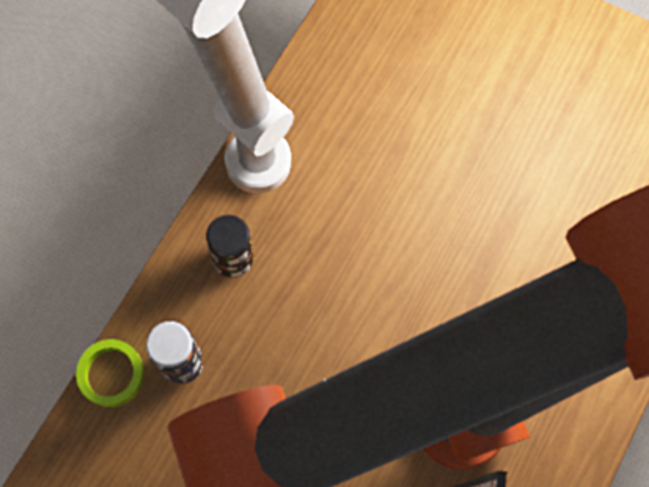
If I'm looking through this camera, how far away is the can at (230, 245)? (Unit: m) 1.33
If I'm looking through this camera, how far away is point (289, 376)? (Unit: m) 1.39
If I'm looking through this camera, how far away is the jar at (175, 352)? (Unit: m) 1.25
